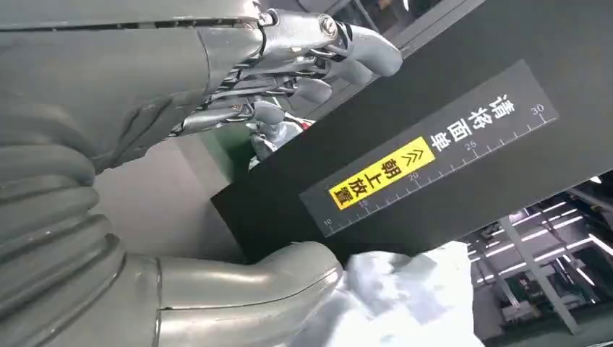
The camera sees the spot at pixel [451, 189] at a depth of 0.273 metres.
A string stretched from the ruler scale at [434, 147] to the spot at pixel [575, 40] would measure 0.121 metres.
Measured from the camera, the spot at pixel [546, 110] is 0.239 metres away.
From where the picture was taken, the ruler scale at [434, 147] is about 0.271 metres away.
